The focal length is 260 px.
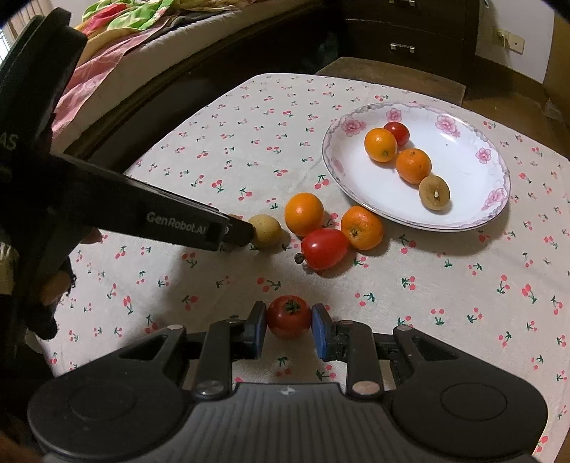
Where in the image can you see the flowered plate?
(463,217)

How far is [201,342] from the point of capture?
0.087 m

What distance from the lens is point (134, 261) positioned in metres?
0.243

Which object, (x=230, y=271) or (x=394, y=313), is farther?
(x=230, y=271)

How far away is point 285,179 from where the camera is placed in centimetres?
26.2

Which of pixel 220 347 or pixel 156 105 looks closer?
pixel 220 347

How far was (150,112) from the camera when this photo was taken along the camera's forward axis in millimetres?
358

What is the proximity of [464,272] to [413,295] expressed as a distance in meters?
0.050

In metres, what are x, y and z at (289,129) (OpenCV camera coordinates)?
(0.003, -0.148, 0.311)

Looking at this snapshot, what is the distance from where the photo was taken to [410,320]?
0.170 m

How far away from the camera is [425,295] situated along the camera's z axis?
6.94 inches

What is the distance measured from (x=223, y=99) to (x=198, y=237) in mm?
375

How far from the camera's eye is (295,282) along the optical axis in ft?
0.667

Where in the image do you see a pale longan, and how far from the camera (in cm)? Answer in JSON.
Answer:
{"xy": [265, 230], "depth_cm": 20.8}

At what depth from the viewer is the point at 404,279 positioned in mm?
186

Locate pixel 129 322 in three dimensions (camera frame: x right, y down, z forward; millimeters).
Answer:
(-145, 69, 207)

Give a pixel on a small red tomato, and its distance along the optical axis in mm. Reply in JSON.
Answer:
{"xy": [289, 317], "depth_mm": 131}

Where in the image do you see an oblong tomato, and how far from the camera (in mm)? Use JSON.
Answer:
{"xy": [323, 248], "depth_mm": 187}

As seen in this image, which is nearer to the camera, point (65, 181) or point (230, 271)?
point (65, 181)

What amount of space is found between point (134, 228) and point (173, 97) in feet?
1.366

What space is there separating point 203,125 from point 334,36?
2.661 feet
